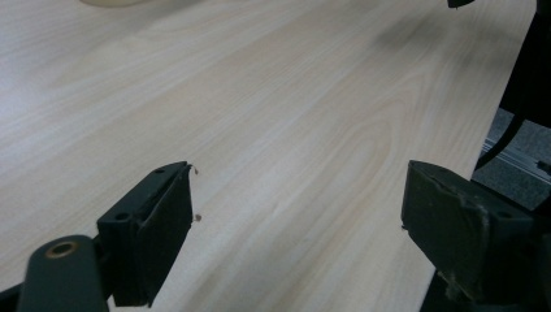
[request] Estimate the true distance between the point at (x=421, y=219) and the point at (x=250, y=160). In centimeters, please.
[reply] Straight line: 9.9 centimeters.
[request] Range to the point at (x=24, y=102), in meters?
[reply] Its depth is about 0.165 meters.
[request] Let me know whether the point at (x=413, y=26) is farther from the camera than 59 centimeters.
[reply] No.
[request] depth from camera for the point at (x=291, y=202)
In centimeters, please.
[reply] Around 14.8 centimeters.
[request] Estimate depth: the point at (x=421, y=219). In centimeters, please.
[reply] It's about 8.3 centimeters away.
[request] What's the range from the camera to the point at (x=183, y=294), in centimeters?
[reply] It's about 11.4 centimeters away.
